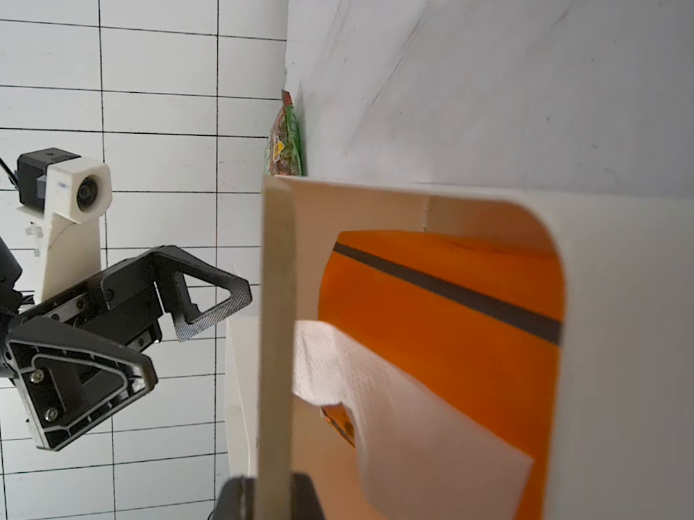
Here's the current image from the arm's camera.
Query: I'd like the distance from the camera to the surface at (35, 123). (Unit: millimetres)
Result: 601 mm.
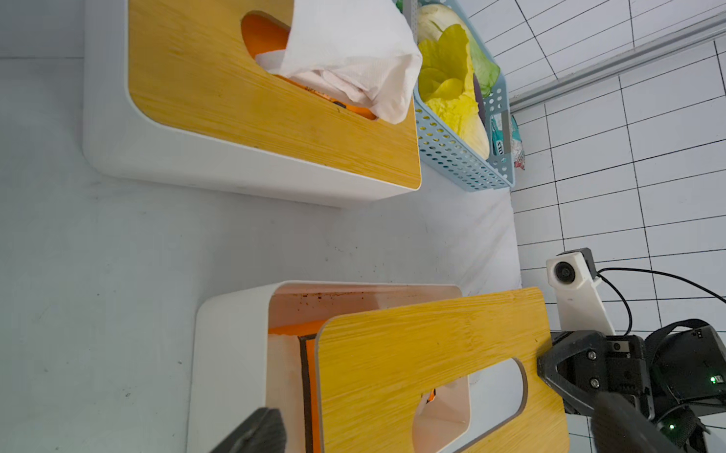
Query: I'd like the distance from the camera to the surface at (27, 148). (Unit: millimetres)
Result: 207 mm.
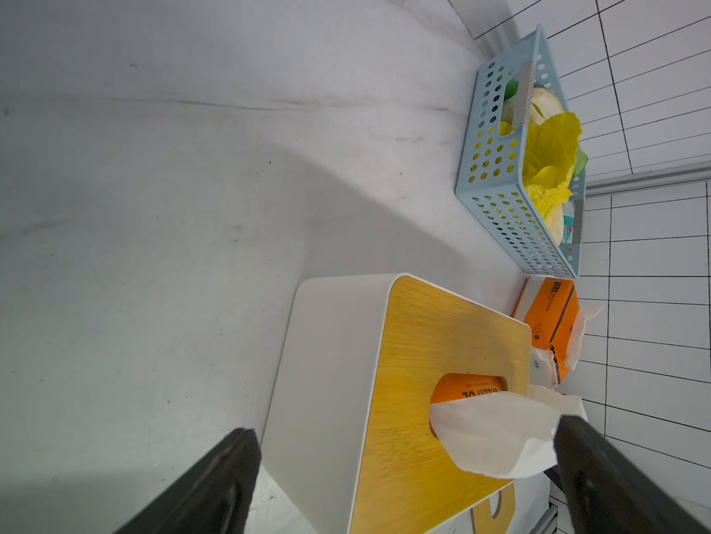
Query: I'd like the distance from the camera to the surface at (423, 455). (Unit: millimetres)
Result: 164 mm.
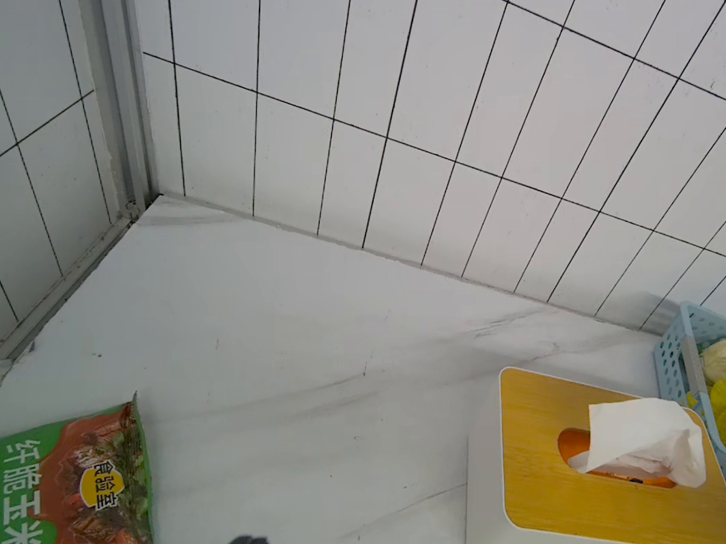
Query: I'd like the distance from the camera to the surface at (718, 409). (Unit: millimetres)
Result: 438 mm.
